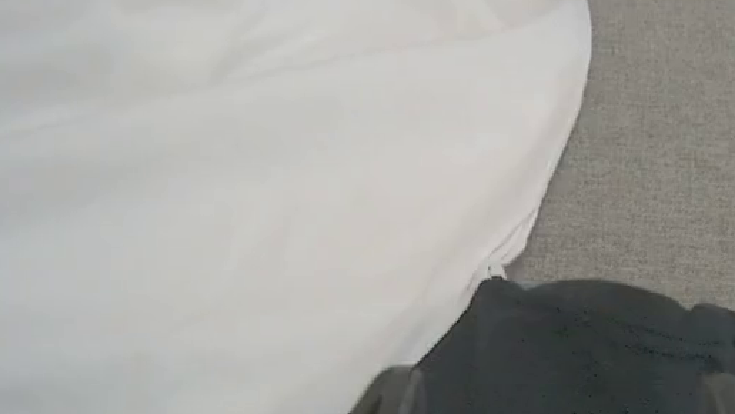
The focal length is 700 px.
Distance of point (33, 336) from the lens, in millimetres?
214 mm
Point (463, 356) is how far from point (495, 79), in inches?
4.0 in
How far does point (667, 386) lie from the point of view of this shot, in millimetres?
168 mm
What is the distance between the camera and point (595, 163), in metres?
0.225 m
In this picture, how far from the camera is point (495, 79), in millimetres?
242 mm
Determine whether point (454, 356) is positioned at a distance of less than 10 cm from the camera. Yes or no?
no
